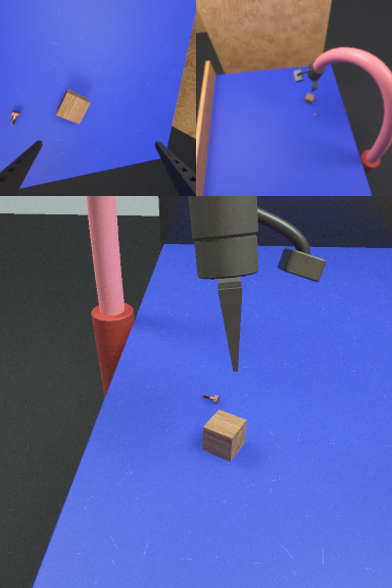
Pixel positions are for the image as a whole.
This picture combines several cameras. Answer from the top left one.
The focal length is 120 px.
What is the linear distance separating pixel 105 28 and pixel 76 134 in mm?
229

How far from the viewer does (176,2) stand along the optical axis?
0.258m

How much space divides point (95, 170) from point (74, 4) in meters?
0.362

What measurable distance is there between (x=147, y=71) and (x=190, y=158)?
214.5cm

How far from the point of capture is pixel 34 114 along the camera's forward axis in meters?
0.239

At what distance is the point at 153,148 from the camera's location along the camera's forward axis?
0.342 m

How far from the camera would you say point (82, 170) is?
0.974 feet

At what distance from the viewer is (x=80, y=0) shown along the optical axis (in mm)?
216

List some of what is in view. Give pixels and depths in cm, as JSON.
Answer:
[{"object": "bolt", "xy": [15, 114], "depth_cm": 21.8}, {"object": "block", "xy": [73, 106], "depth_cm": 20.9}]

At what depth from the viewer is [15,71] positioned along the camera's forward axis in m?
0.216

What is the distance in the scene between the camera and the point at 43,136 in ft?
0.830

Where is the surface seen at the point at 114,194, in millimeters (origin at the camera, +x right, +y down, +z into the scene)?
(218, 1260, 1486)

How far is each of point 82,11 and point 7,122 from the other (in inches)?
9.61

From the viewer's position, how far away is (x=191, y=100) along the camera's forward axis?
50.8 centimetres

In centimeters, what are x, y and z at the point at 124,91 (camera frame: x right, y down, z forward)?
(6.1, -1.3, 27.6)
